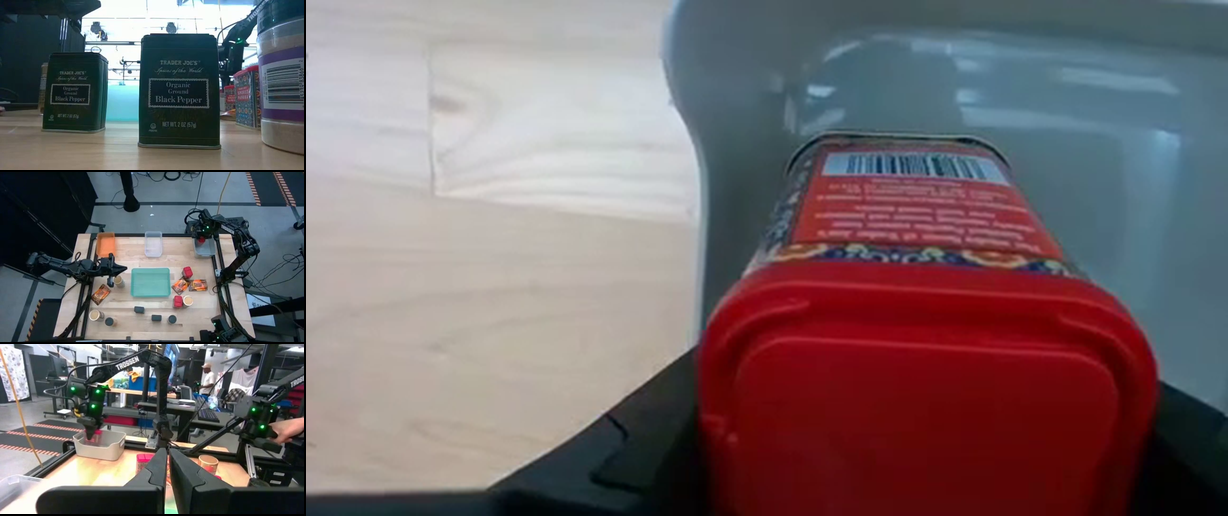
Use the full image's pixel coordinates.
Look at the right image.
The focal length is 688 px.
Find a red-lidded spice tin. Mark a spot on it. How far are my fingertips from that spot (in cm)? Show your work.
Where the fingertips would meet: at (896, 355), depth ≈ 10.9 cm
Red-lidded spice tin: at (931, 388), depth ≈ 6.6 cm
Ahead = object depth - fingertip depth = 6.6 - 10.9 = -4.3 cm
Right of the fingertips ≈ -0.1 cm
Down from the fingertips ≈ -0.4 cm
Total distance = √(ahead² + right² + down²) = √((-4.3)² + (-0.1)² + (-0.4)²) = 4.3 cm
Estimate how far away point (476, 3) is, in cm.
17.4
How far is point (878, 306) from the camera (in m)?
0.07
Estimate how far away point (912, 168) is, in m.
0.11
